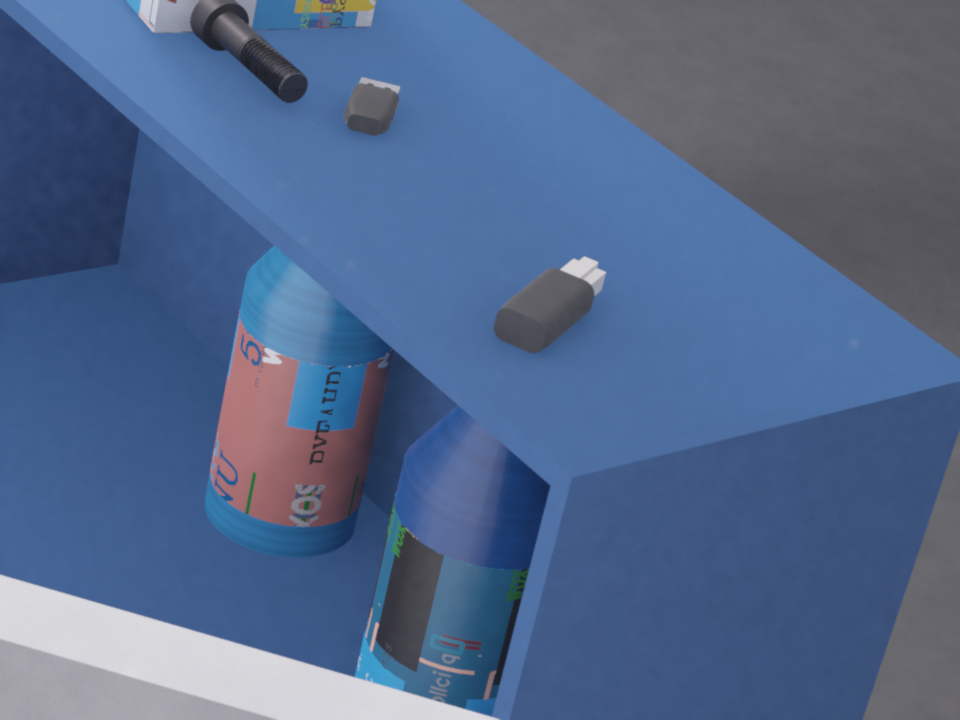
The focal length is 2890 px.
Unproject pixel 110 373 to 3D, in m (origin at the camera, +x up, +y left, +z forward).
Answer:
(-0.006, 0.160, 1.248)

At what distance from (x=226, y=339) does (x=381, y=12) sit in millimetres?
236

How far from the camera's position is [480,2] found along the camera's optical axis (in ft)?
12.656

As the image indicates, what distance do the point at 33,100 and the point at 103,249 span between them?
3.76 inches

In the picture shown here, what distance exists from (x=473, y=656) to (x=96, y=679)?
46.6cm

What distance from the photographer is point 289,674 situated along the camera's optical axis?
57.0 cm

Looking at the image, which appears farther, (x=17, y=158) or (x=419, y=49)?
(x=17, y=158)

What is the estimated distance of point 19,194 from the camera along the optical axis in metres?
1.275

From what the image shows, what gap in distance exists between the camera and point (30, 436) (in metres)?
1.193

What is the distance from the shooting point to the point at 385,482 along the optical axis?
1.193 meters

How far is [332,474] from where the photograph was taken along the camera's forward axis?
3.741 feet

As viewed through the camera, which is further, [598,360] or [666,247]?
[666,247]

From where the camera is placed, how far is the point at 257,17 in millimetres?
1041

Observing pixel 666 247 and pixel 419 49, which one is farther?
pixel 419 49

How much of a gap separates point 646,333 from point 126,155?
45.6 cm

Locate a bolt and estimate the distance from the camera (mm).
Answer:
(247,47), 1002 mm

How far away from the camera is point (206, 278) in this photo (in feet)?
4.183

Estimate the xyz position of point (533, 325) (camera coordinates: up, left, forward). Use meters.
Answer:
(0.010, -0.016, 0.876)
